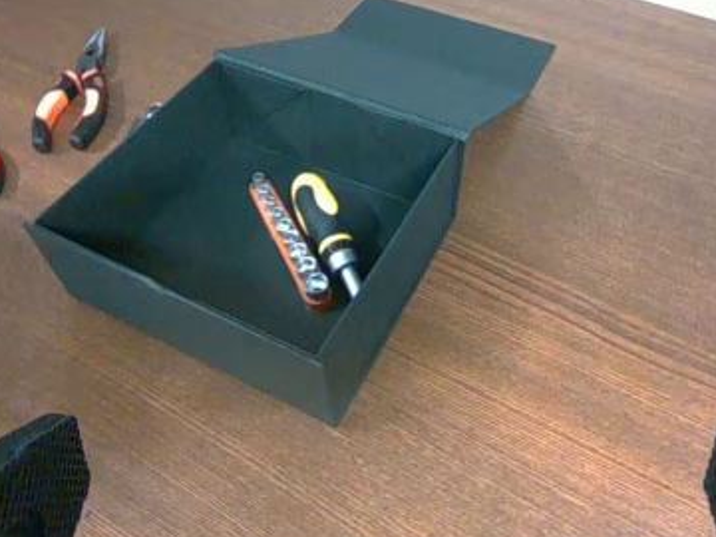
Please report the distance between the fingertips and the yellow-black screwdriver near (x=315, y=203). Reply in plain English.

The yellow-black screwdriver near (x=315, y=203) is located 36.1 cm from the end effector's fingertips.

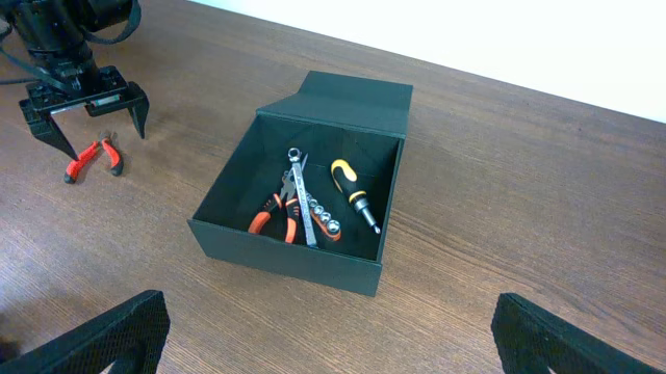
Please report the distance between the fingertips and the yellow-black screwdriver near (x=343, y=172). Reply in plain English.

The yellow-black screwdriver near (x=343, y=172) is located 36.2 cm from the end effector's fingertips.

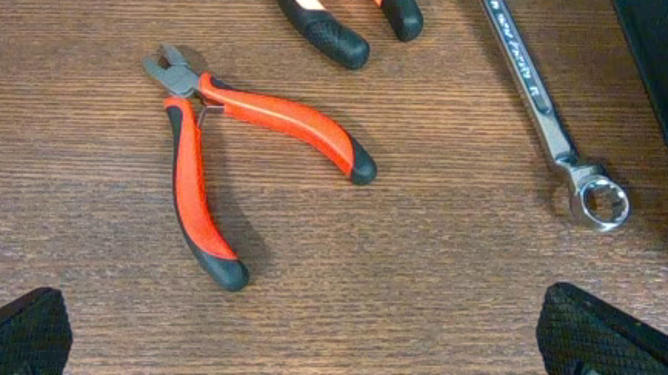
Please report the distance between the fingertips and the red pliers near (x=273, y=112). Reply in plain English.

The red pliers near (x=273, y=112) is located 11.4 cm from the end effector's fingertips.

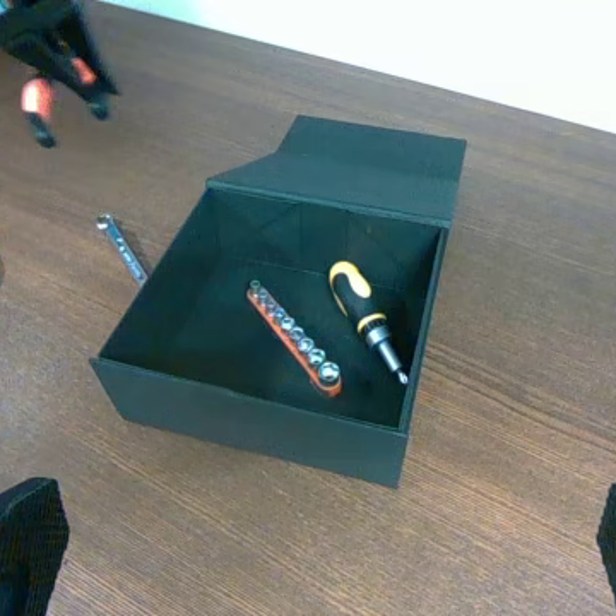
Please report the distance between the fingertips and the yellow-black screwdriver near (x=349, y=288). Reply in plain English.

The yellow-black screwdriver near (x=349, y=288) is located 36.2 cm from the end effector's fingertips.

